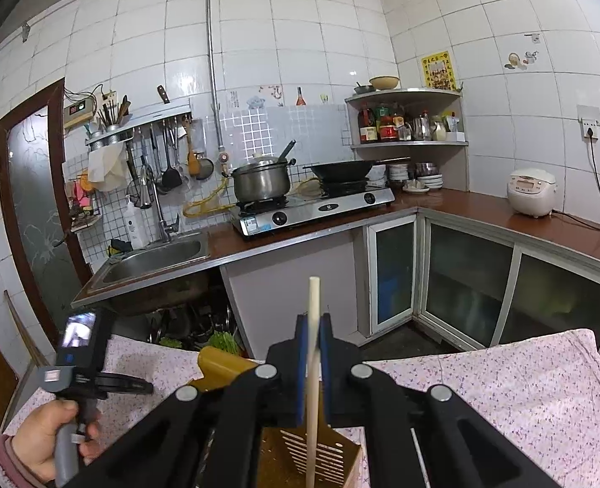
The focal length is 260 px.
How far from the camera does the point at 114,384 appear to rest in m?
0.18

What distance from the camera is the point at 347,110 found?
150.3cm

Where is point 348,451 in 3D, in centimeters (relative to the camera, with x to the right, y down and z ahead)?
(3.0, 13.4, 12.5)

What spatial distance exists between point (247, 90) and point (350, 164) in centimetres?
72.9

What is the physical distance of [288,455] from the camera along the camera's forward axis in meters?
0.17

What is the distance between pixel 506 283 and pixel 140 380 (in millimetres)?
1123

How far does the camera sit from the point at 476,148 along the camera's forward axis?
121.4 centimetres

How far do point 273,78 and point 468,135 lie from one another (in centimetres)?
121.8

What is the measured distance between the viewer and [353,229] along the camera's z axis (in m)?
1.10

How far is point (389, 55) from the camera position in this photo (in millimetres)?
1496

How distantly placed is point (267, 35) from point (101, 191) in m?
1.31

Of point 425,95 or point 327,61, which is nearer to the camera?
point 425,95

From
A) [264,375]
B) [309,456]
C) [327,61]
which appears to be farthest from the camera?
[327,61]

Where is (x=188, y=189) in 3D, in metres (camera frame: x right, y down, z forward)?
(-0.577, -0.284, 1.232)

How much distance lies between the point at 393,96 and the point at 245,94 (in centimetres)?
87.3

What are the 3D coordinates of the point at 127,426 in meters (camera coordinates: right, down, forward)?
(-0.252, 0.254, 0.235)

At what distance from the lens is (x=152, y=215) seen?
1208 millimetres

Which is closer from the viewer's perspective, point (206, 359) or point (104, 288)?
point (206, 359)

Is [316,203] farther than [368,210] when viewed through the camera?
No

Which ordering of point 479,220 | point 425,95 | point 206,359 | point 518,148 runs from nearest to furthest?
1. point 206,359
2. point 479,220
3. point 518,148
4. point 425,95

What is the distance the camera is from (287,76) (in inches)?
51.29

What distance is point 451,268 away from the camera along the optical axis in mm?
1064

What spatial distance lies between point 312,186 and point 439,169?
0.90 metres
